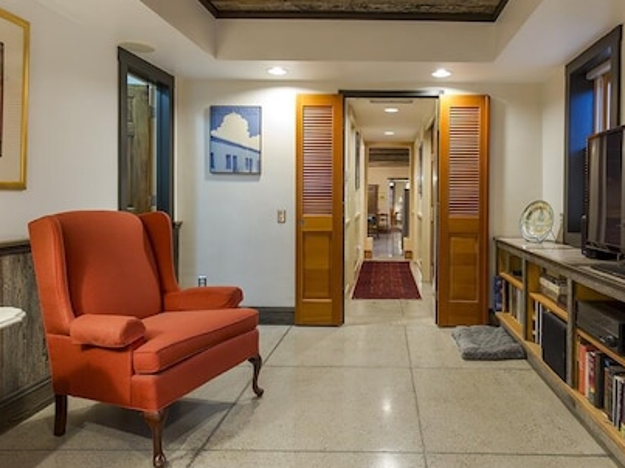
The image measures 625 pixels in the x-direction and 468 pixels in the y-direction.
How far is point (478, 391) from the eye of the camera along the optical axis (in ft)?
8.17

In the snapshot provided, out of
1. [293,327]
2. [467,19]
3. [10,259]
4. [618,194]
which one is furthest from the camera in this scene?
[293,327]

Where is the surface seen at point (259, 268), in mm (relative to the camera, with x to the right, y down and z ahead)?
(-435, 297, 4014)

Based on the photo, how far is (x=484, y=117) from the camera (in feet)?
11.6

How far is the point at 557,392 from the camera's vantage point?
237 centimetres

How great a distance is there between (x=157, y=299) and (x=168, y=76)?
204 cm

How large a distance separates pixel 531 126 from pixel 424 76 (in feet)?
3.47

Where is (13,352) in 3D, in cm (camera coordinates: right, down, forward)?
(-144, 57, 247)

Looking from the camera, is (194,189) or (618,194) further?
(194,189)

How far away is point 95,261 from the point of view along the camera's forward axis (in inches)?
94.1

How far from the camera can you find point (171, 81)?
3840mm

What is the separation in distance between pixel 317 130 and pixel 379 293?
2268 millimetres

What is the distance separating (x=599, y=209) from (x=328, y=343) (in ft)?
7.10

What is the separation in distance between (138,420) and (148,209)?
1816 mm

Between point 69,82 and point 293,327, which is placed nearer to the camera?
point 69,82

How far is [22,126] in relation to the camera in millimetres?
2449

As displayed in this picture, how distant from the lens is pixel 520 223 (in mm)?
3488

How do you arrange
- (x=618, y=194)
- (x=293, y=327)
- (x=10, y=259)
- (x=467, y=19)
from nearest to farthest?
(x=618, y=194) → (x=10, y=259) → (x=467, y=19) → (x=293, y=327)

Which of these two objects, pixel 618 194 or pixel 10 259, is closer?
pixel 618 194

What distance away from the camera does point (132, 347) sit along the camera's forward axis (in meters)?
2.04

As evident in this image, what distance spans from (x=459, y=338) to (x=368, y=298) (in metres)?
1.78

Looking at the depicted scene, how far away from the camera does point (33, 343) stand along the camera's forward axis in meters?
2.59

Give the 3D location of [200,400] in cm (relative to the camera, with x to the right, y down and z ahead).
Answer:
(-59, 91, 261)
